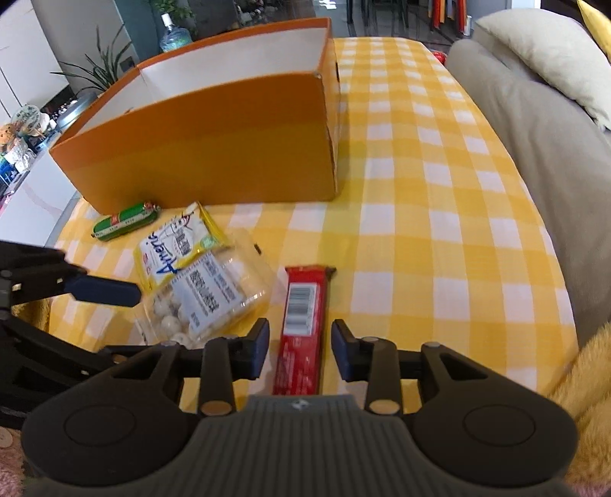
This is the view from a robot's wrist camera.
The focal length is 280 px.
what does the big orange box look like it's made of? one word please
cardboard
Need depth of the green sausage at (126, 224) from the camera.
245 mm
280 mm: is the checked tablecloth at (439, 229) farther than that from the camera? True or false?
false
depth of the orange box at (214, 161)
205 mm
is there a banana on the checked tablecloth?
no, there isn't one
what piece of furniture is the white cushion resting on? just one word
sofa
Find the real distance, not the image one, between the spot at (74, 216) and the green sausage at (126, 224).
145 mm
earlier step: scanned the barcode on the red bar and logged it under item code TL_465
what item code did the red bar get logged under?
the red bar was logged under item code TL_465.
